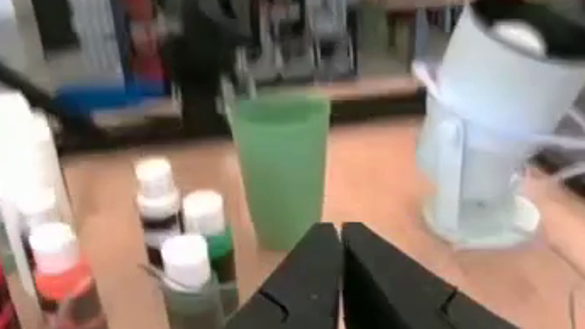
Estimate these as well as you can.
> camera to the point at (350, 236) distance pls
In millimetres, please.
Roughly 98 millimetres.
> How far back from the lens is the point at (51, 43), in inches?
Close to 154.3 inches.
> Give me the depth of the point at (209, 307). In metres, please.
It's about 0.323 metres away.
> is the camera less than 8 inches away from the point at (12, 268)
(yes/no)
No.
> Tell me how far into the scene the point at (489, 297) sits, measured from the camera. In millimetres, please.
413 millimetres.
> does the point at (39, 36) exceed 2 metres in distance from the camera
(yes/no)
Yes.
